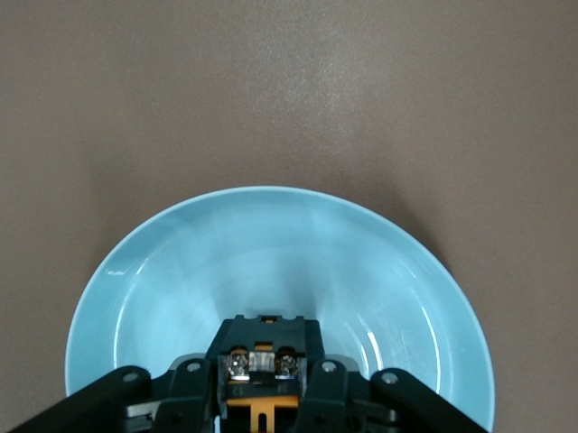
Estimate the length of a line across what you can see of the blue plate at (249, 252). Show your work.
Actual size ≈ 16.1 cm
Edges: (88, 283), (475, 316)
Size in pixels = √((475 - 88)² + (316 - 283)²) = 388 px
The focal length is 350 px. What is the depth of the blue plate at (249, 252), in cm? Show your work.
Distance = focal length · actual size / size in pixels = 350 · 16.1 / 388 = 14.5 cm
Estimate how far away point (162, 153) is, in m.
0.16
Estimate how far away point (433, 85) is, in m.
0.15
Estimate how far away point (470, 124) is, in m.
0.15
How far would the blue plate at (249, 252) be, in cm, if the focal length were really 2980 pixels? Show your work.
Distance = focal length · actual size / size in pixels = 2980 · 16.1 / 388 = 123.7 cm
